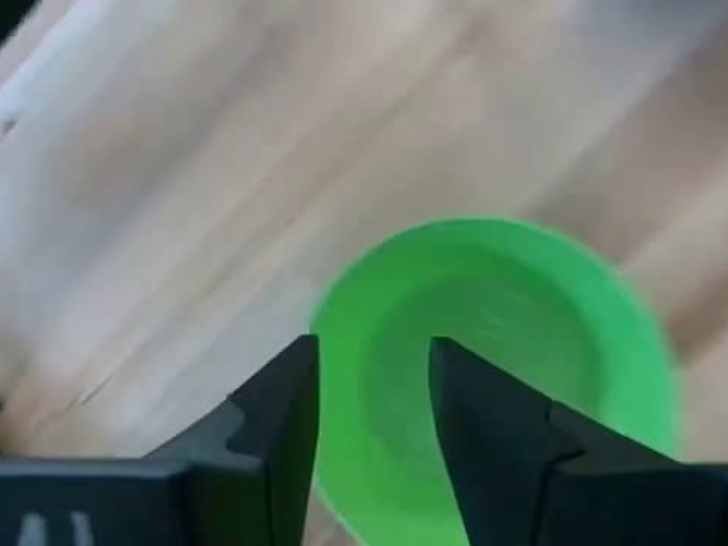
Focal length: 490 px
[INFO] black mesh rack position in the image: Not found.
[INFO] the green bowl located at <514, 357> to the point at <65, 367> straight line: 22.0 cm.
